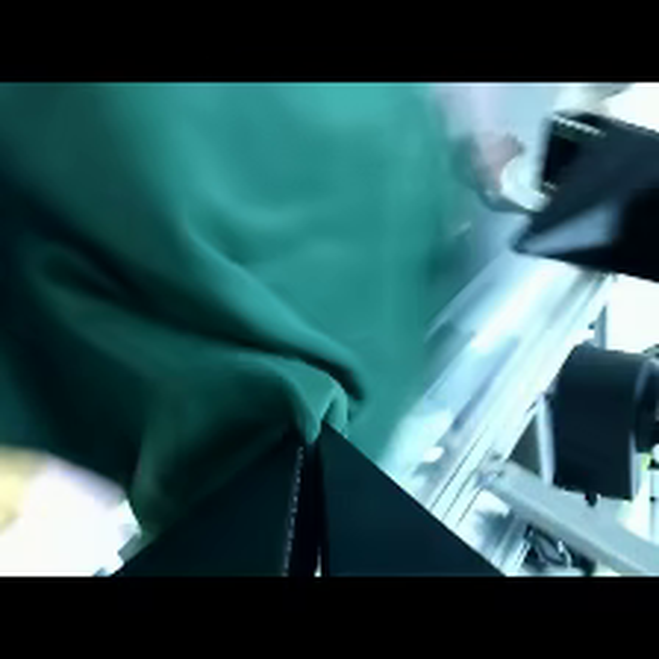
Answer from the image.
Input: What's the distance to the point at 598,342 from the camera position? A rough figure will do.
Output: 83 centimeters.
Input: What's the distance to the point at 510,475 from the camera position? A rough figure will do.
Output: 54 centimeters.
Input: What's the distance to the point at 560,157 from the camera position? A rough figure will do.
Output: 68 centimeters.
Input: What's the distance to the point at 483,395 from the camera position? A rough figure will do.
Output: 59 centimeters.
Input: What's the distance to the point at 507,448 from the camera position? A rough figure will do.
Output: 57 centimeters.
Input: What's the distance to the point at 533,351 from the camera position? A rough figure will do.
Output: 66 centimeters.
